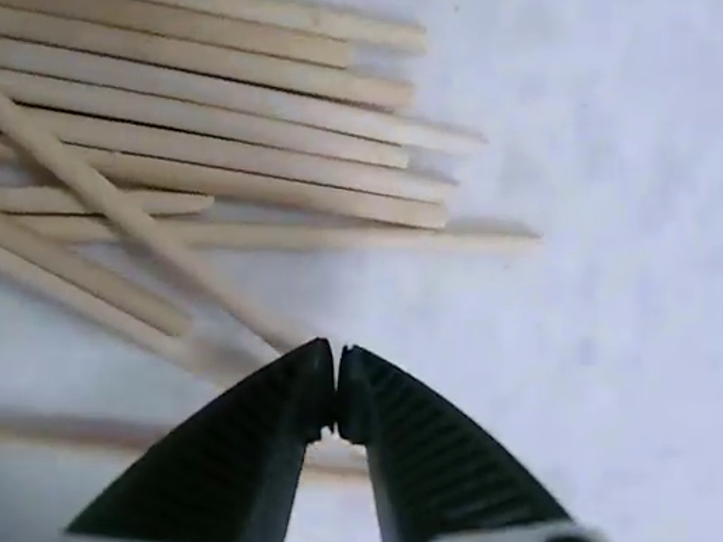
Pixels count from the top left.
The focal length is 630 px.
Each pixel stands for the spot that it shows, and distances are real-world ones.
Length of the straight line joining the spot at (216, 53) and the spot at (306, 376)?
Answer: 6.7 centimeters.
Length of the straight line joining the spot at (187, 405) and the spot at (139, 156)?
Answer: 5.6 centimeters.
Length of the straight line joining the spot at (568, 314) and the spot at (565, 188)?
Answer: 3.0 centimeters.
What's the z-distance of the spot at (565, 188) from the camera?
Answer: 14.6 centimeters.
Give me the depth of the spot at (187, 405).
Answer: 14.3 centimeters.
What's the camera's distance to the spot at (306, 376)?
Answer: 12.1 centimeters.
